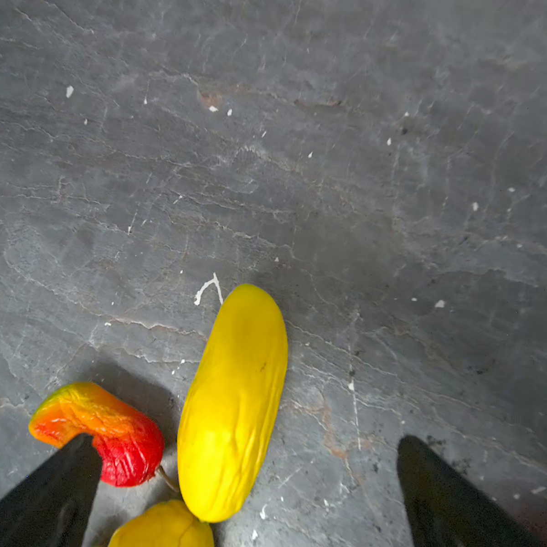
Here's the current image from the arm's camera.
Q: Camera frame question: should the TCP go up or down to point at the wrinkled yellow fake fruit at pixel 167,525?
Options: up | down
A: down
Q: lateral offset of the wrinkled yellow fake fruit at pixel 167,525 from the gripper fingers?
Options: left by 1.9 inches | right by 1.9 inches
A: left by 1.9 inches
Q: Is the separation between the smooth yellow oval fake fruit at pixel 231,405 and the tool tip below 1 inch?
Options: Yes | No
A: No
Q: How far is it, along the gripper's heading, from the fingertips to the wrinkled yellow fake fruit at pixel 167,525?
Options: 1.4 inches | 2.5 inches
A: 1.4 inches
